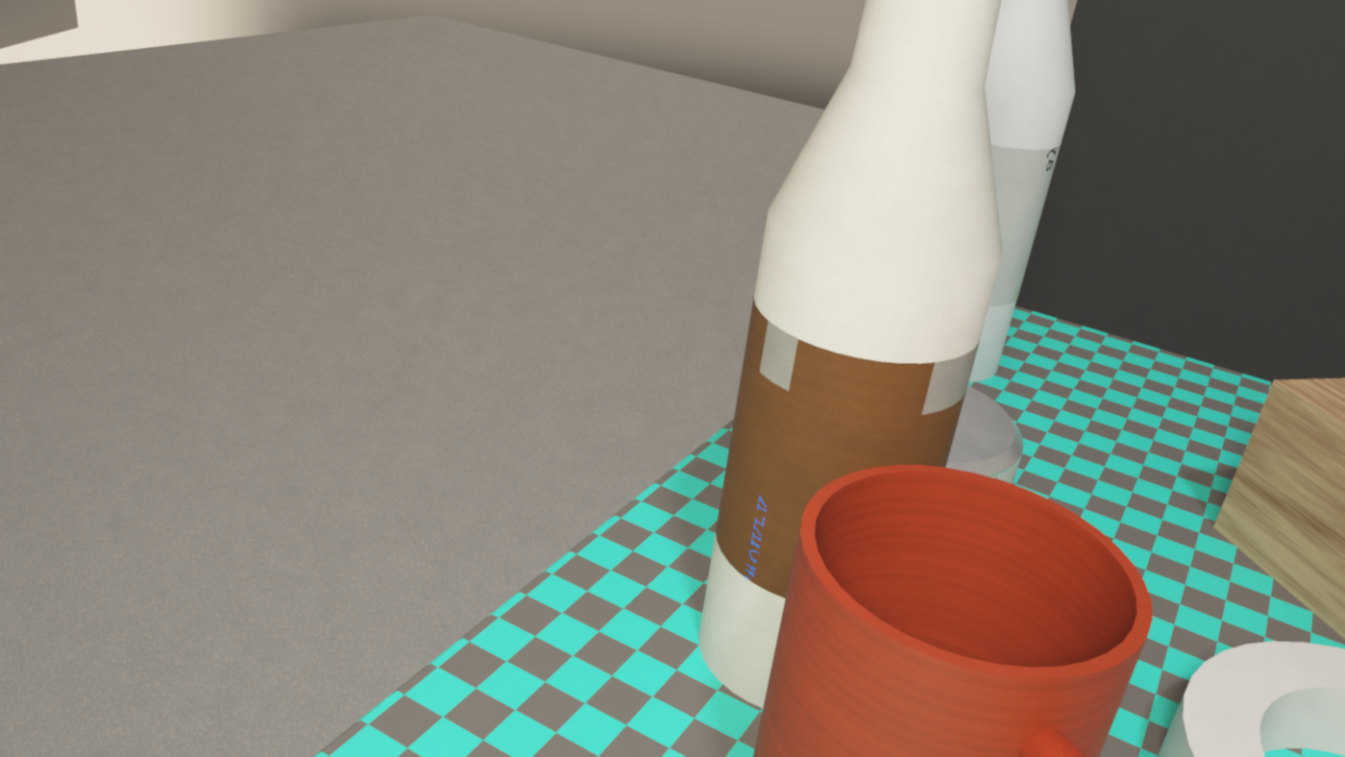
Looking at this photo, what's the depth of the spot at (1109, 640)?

24 cm.

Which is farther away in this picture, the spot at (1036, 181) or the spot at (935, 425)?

The spot at (1036, 181).

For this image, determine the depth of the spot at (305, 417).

219 cm.

